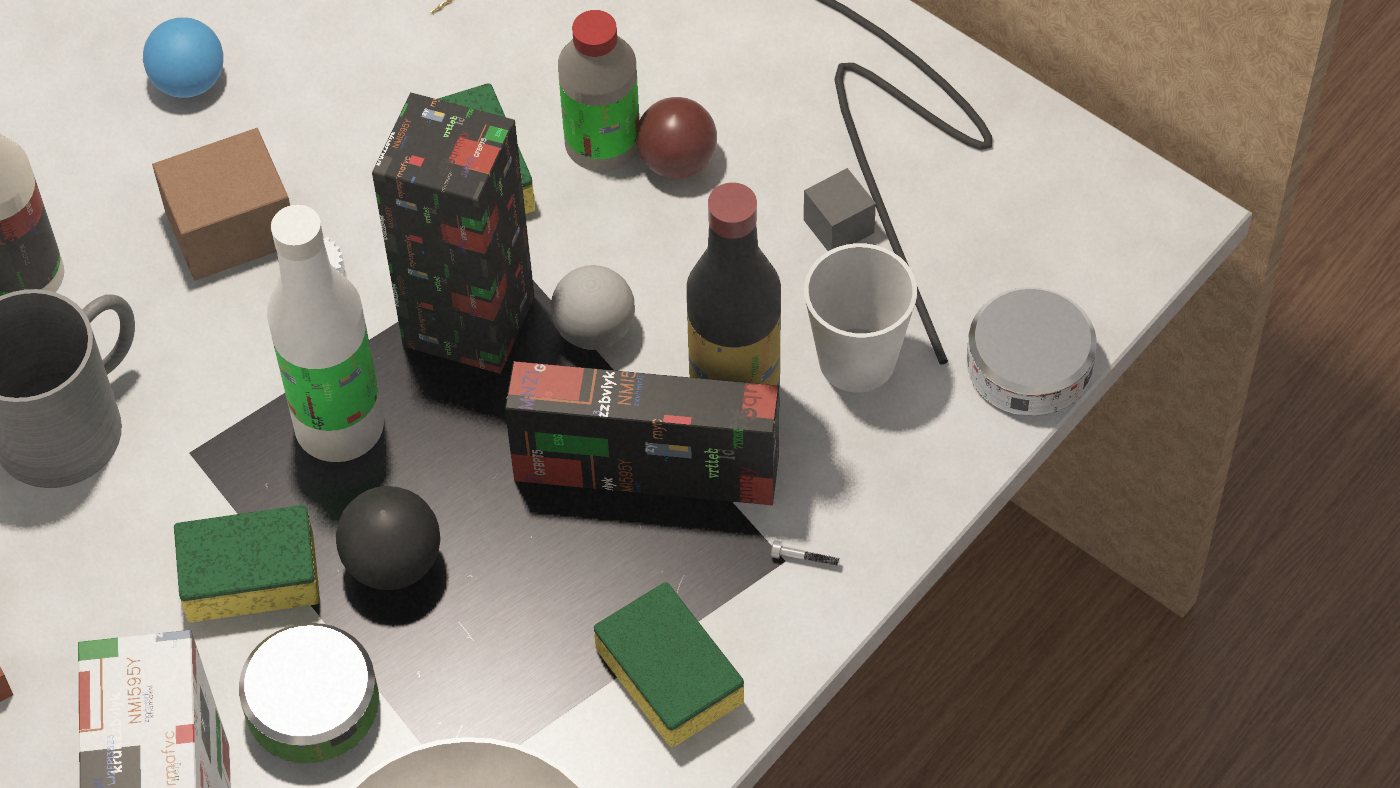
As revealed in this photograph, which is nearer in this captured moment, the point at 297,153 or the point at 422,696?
the point at 422,696

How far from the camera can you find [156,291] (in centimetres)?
216.9

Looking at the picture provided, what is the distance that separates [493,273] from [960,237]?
34.5 centimetres

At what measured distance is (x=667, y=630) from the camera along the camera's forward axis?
1988mm

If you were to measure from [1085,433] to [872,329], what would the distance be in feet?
1.723

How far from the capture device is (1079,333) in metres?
2.096

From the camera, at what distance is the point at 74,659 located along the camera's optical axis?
6.626ft

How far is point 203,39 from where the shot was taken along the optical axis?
2221mm

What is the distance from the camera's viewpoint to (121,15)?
7.539ft

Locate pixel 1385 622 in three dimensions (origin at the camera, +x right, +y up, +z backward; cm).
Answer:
(59.0, -19.7, -271.7)

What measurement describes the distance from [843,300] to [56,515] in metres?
0.540

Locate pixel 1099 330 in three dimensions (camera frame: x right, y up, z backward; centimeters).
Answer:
(27.1, 4.3, -213.9)

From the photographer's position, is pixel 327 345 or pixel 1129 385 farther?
pixel 1129 385

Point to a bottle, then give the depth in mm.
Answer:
(321, 344), 1975 mm

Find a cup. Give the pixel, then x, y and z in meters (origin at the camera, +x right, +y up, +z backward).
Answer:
(859,313), at (0.107, 0.054, -2.126)

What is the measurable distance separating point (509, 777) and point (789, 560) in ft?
0.794

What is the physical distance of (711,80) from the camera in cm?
225.7

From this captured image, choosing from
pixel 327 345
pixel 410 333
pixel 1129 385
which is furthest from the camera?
pixel 1129 385

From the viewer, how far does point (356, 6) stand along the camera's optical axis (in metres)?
2.298
